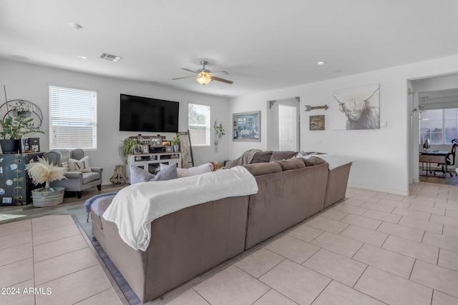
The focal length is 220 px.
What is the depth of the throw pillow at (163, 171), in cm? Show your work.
Edges: (150, 179), (177, 176)
True size ~ 25.0 cm
Size in the image = sqrt((177 - 150)**2 + (179 - 176)**2) = 27 px
Distance from the camera = focal length * true size / size in the image = 220 * 25.0 / 27 = 203.7 cm
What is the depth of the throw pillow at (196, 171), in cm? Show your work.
Edges: (177, 173), (212, 167)
True size ~ 35.4 cm
Size in the image = sqrt((212 - 177)**2 + (173 - 167)**2) = 36 px
Distance from the camera = focal length * true size / size in the image = 220 * 35.4 / 36 = 216.3 cm
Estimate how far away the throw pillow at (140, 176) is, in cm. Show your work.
Edges: (129, 175), (154, 175)
True size ~ 22.4 cm
Size in the image = 154 - 129 = 25 px
Distance from the camera = focal length * true size / size in the image = 220 * 22.4 / 25 = 197.1 cm
